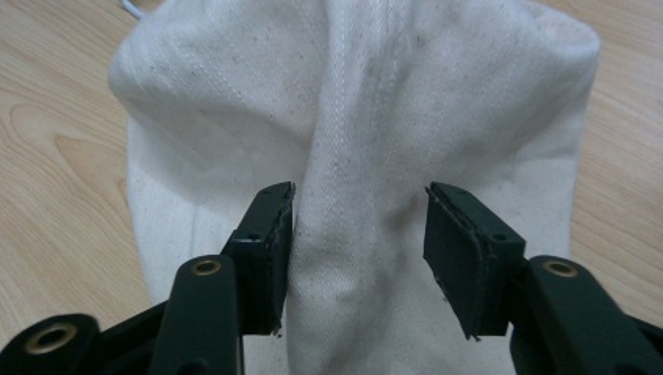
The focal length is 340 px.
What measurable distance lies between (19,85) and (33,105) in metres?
0.023

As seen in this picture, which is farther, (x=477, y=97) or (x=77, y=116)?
(x=77, y=116)

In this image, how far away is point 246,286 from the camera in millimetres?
72

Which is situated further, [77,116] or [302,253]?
[77,116]

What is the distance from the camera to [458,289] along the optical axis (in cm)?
7.9

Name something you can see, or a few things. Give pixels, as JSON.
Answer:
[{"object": "cloth", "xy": [352, 117]}]

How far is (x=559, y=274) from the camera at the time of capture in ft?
0.210

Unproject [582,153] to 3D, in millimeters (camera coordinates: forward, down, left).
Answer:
(194, -19, -145)

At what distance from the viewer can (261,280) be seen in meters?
0.072

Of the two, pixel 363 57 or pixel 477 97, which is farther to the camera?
pixel 477 97

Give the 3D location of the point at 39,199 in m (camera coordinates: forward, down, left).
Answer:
(0.183, 0.007, 0.158)

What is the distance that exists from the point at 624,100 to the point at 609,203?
76mm

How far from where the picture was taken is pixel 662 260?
0.550 ft

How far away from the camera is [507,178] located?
0.156 m

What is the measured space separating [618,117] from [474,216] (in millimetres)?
194

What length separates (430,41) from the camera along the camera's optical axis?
3.36 inches

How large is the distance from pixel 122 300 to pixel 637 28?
359 mm

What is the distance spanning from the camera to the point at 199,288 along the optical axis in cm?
6.1
